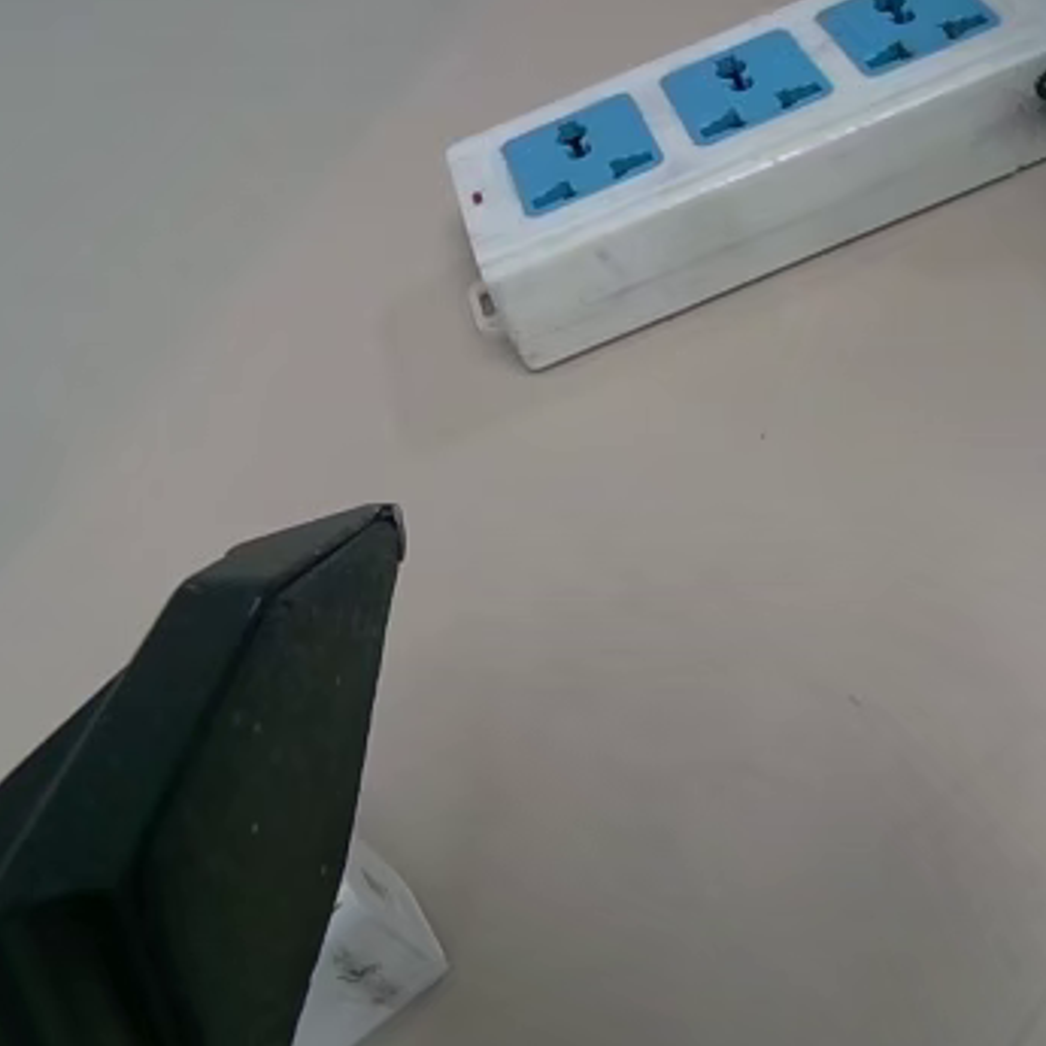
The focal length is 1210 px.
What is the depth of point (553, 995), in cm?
20.5
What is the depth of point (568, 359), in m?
0.30
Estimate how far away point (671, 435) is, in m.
0.28
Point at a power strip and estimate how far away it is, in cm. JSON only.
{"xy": [874, 101], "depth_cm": 27.5}
